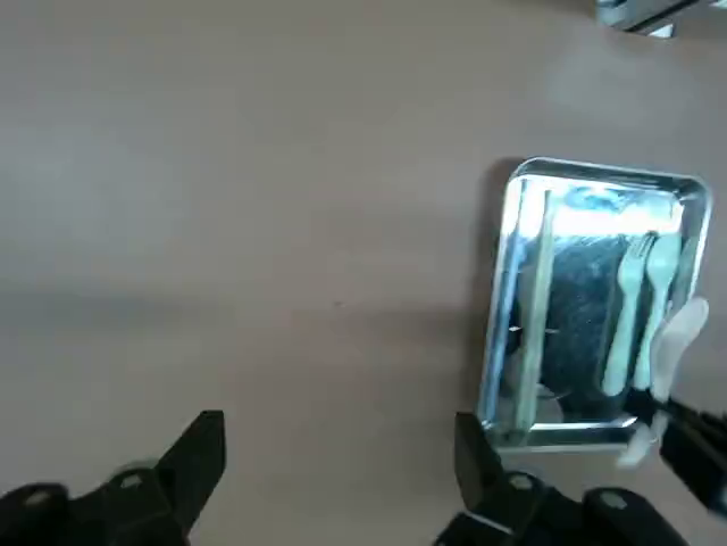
Operator: What's the range from the camera to point (558, 156)? (Unit: millimeters)
Robot: 392
Operator: Depth of point (143, 72) from the viewer? (Unit: millimeters)
Robot: 323
Operator: Calculate the distance from point (155, 240) to point (80, 216). (Unit: millimeters)
Robot: 56
Operator: From this vantage point, how far off is point (231, 471)? (Unit: millimeters)
Robot: 382
Operator: Report the depth value at point (239, 162). (Unit: millimeters)
Robot: 344
Operator: i need the depth for point (80, 216)
(Unit: millimeters)
Robot: 330
Operator: Distance of point (532, 184) from the lens? (Unit: millimeters)
Robot: 389
Operator: What is the distance between the camera and point (155, 240)? (Unit: millimeters)
Robot: 342
